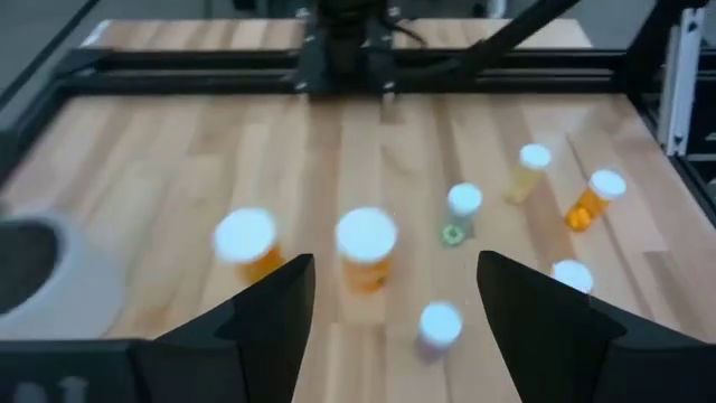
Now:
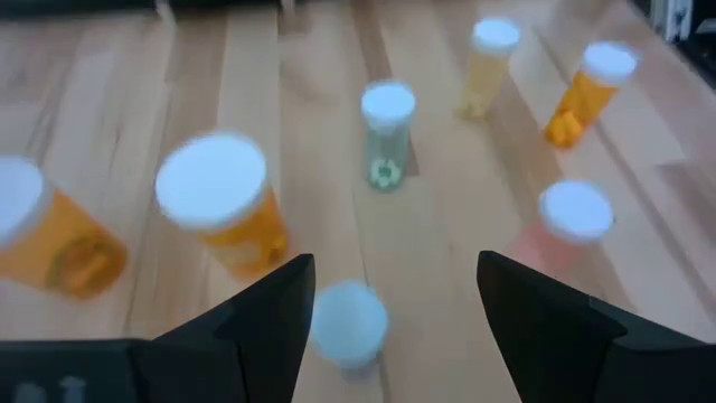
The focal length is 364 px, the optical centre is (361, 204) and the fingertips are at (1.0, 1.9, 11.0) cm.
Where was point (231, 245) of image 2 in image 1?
[366, 273]
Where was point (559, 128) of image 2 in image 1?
[574, 218]
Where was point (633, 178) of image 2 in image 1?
[625, 259]
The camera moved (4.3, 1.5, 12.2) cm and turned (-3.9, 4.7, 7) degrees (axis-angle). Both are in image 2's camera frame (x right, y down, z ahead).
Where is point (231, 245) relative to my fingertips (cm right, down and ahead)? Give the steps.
Same point in image 1: (366, 273)
Lens distortion: small
Without the rotation = (366, 273) rotated by (3.9, -4.7, -7) degrees = (343, 248)
Disparity in x = 343 − 231 = 112 px
Pixels from centre = 343 − 361 = -18 px
Depth = (focal length × move right − pixels from centre × move ahead) / disparity = (364 × 4.3 − (-18) × 12.2) / 112 = (1565.2 − (-219.6)) / 112 = 1784.8 / 112 = 15.9 cm
Right of the camera = (x − centre x) × depth / focal length = (231 − 361) × 15.9 / 364 = -5.7 cm
Down from the camera = (y − centre y) × depth / focal length = (245 − 204) × 15.9 / 364 = 1.8 cm
From the fingertips = (right, down, depth) − fingertips = (-5.7, 1.8, 15.9) − (1.0, 1.9, 11.0) = (-6.7, -0.1, 4.9) cm
If I closed now, would that point be between the fingertips? no
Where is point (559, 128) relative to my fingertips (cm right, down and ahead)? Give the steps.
Same point in image 1: (574, 218)
Lens distortion: small
Without the rotation = (574, 218) rotated by (3.9, -4.7, -7) degrees = (535, 170)
Disparity in y = 170 − 128 = 42 px
Pixels from centre = 170 − 204 = -34 px
Depth = (focal length × move down − pixels from centre × move ahead) / disparity = (364 × 1.5 − (-34) × 12.2) / 42 = (546 − (-414.8)) / 42 = 960.8 / 42 = 22.9 cm
Right of the camera ≈ 12.6 cm
Down from the camera ≈ -4.9 cm
From the fingertips = (right, down, depth) − fingertips = (12.6, -4.9, 22.9) − (1.0, 1.9, 11.0) = (11.6, -6.8, 11.9) cm
If I closed now, would that point be between the fingertips? no
